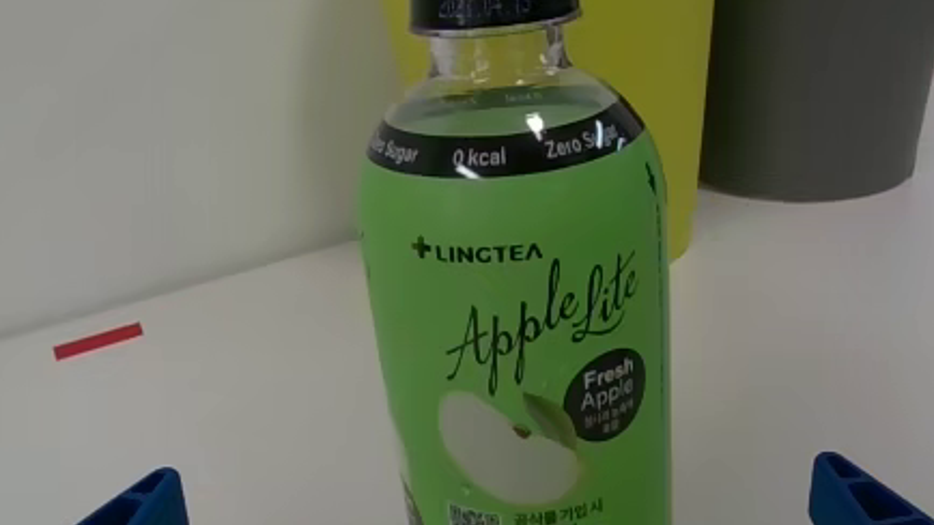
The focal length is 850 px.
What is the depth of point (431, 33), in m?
0.151
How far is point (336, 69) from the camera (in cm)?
53.7
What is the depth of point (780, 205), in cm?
55.1
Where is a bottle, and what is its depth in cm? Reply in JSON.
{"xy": [513, 237], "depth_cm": 14.5}
